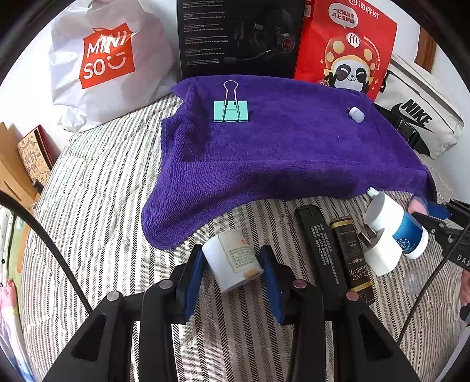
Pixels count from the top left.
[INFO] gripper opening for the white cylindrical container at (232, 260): 1 inch
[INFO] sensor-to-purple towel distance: 7 inches
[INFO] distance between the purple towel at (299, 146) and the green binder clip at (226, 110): 4 inches
